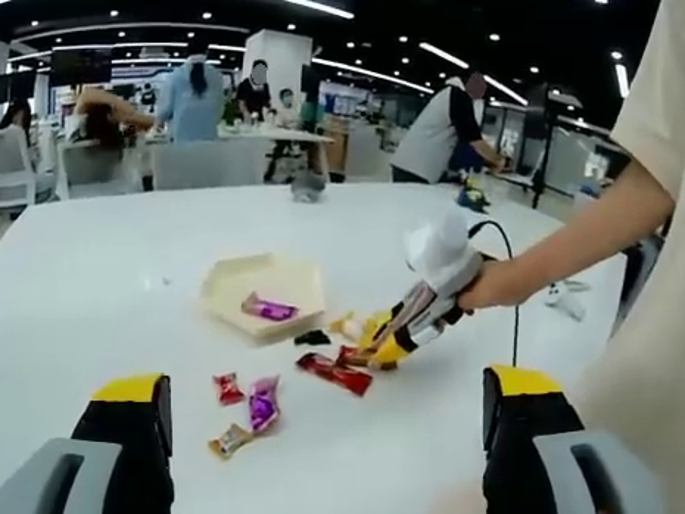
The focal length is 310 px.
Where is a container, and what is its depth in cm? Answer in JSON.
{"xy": [227, 279], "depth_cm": 54.0}
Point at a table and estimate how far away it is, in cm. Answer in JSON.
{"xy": [150, 257], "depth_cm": 58.0}
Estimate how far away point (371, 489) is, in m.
0.224
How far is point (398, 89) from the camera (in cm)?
554.4
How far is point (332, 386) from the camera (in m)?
0.357
